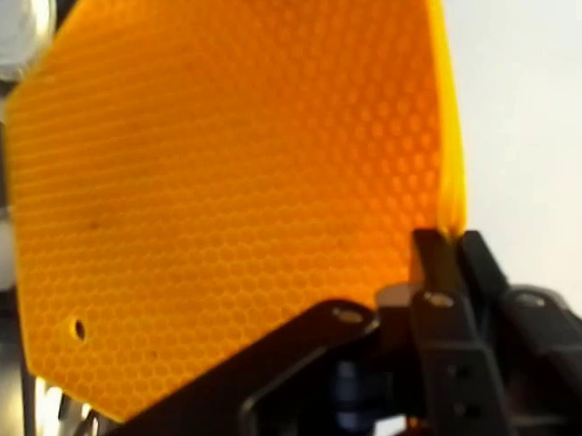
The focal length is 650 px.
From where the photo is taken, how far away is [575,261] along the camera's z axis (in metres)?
0.67

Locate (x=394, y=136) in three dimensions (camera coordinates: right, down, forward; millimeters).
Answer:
(29, -22, 175)

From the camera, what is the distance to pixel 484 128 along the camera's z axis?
706mm

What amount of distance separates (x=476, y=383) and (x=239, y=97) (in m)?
0.12

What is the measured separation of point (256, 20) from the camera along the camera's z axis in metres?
0.18

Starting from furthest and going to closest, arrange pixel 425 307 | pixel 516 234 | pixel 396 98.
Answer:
1. pixel 516 234
2. pixel 396 98
3. pixel 425 307

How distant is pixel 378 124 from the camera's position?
176 millimetres

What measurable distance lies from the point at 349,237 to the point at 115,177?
0.08 meters

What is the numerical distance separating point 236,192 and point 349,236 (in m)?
0.04

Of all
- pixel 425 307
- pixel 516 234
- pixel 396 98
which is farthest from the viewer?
pixel 516 234

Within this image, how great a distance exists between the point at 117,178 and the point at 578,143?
615mm

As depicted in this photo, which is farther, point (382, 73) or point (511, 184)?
point (511, 184)

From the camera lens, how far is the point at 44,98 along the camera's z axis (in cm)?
20.9

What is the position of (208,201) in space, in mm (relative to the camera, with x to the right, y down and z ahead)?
(-25, -5, 196)

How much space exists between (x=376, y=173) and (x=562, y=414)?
93mm

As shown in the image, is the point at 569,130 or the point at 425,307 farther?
the point at 569,130

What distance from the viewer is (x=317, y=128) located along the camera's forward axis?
182 mm

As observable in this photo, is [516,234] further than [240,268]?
Yes

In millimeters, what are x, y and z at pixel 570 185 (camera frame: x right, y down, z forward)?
(303, -36, 683)

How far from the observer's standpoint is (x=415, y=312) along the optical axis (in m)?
0.12

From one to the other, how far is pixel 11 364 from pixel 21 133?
0.802ft

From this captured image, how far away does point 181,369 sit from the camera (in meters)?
0.20

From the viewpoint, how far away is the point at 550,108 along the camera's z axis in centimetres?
70.0
